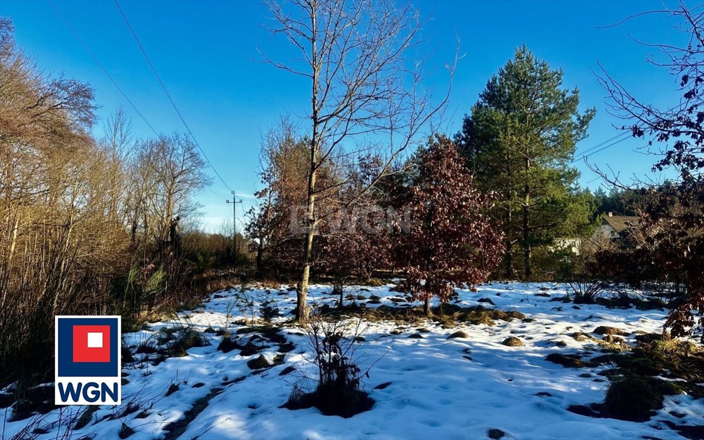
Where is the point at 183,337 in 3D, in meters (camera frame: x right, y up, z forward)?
(-2.58, -1.79, 5.90)

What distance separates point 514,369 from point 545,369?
33 cm

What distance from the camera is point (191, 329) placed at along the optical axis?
6168mm

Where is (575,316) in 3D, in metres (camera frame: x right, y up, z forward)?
(4.00, -1.73, 6.89)

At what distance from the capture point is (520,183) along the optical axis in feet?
55.4

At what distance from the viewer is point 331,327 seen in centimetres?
612

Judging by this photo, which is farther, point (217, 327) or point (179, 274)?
point (179, 274)

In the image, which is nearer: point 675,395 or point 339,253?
point 675,395

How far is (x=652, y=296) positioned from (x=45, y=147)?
58.5ft

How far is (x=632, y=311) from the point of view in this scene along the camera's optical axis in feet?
23.5

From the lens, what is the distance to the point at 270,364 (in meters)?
4.78

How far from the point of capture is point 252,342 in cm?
571

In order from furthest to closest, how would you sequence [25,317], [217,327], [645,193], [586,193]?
1. [586,193]
2. [217,327]
3. [25,317]
4. [645,193]

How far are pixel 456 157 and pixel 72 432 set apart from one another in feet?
21.9

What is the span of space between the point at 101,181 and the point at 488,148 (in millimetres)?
15182

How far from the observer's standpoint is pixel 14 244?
568cm

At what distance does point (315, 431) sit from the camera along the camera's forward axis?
2791 mm

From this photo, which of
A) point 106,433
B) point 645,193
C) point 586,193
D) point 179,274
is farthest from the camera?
point 586,193

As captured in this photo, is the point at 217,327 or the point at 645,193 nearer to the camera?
the point at 645,193

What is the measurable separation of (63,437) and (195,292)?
878 centimetres

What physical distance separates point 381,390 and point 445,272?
3.79 metres

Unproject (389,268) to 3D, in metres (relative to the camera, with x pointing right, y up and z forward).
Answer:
(0.91, -1.16, 9.26)

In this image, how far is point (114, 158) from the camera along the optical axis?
680 inches
